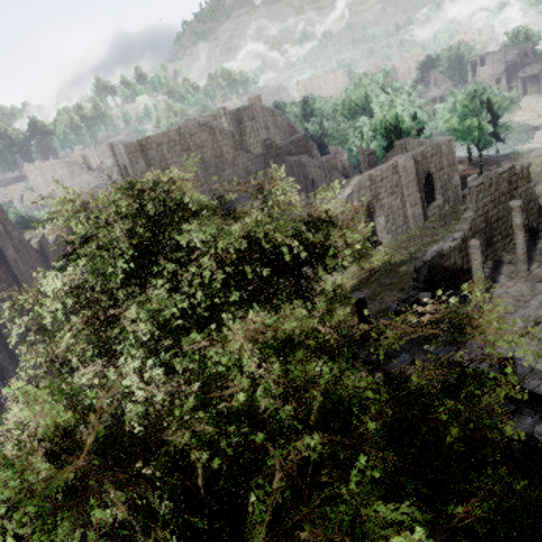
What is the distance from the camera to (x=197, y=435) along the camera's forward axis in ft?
20.3

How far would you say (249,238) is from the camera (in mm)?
11912

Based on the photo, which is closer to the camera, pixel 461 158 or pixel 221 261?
pixel 221 261

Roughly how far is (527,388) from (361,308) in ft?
22.2

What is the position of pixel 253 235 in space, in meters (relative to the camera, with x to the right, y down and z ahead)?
(-0.36, -0.85, 11.88)

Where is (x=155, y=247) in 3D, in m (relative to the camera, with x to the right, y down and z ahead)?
(-2.85, -0.59, 12.97)

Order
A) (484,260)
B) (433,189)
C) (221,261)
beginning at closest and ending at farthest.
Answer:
(221,261) → (484,260) → (433,189)

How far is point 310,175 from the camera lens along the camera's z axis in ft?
165

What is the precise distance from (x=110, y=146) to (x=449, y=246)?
37.5 metres

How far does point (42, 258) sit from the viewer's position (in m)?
40.7

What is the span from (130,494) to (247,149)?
2414 inches

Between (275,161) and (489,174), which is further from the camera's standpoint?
(275,161)

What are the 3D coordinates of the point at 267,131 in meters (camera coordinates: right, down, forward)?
(-0.16, -17.43, 63.05)

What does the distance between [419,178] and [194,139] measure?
75.6 ft

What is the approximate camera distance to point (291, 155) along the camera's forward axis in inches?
2219

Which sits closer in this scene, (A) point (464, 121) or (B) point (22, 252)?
(B) point (22, 252)

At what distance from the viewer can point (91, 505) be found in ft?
16.3

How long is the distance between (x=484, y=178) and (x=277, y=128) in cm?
3865

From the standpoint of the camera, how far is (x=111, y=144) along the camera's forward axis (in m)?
51.1

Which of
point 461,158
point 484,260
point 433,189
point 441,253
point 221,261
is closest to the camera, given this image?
point 221,261

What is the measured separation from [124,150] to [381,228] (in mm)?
24854

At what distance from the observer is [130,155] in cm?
4763

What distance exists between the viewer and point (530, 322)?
2073 cm
